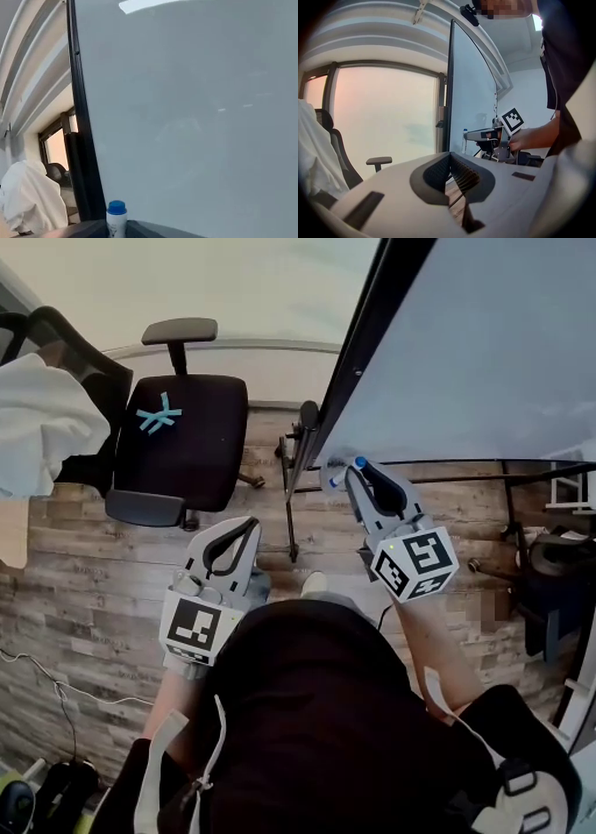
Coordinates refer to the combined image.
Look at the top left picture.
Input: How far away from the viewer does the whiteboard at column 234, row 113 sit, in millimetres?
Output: 110 mm, roughly.
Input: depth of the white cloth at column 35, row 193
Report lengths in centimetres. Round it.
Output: Roughly 47 cm.
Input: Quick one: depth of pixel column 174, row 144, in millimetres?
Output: Somewhere near 118 mm.
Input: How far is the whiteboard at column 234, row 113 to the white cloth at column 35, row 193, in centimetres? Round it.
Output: Approximately 86 cm.
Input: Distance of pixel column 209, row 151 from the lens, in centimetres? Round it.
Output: The camera is 11 cm from pixel column 209, row 151.
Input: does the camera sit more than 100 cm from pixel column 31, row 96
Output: yes
